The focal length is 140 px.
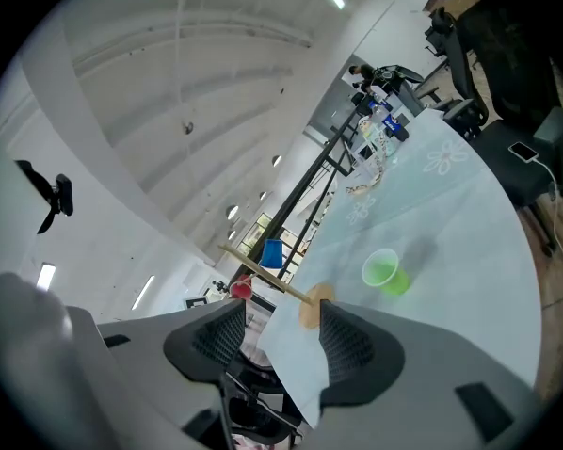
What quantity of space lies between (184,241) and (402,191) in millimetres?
3186

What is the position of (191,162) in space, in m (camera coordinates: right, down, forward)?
(-2.445, -1.718, 3.330)

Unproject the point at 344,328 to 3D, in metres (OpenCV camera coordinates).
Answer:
(0.038, 0.063, 0.071)

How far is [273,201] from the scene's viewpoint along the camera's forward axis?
329.89 inches

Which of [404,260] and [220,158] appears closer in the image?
[404,260]

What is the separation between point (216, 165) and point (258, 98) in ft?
8.593

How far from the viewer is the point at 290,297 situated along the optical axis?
60.8 cm

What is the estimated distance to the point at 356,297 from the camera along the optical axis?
11.99 inches

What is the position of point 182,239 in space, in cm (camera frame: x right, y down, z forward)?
(-190.0, 26.9, 238.8)

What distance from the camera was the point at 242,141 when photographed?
15.610 ft

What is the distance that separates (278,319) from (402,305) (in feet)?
1.707

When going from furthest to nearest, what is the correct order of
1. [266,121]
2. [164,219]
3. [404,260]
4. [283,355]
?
[266,121]
[164,219]
[283,355]
[404,260]

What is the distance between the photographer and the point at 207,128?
3.041m

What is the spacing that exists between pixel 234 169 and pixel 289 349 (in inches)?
240.51

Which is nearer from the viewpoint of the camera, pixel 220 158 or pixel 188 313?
pixel 188 313

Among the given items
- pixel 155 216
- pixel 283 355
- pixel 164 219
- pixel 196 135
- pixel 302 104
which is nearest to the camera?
pixel 283 355

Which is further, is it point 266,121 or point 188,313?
point 266,121

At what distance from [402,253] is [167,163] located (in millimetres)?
4042

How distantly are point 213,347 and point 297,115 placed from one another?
21.005 ft

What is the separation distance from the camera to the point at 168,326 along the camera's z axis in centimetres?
5.0

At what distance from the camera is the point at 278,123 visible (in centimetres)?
546.9

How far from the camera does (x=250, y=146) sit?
17.855 ft

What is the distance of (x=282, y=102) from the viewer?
14.814 ft
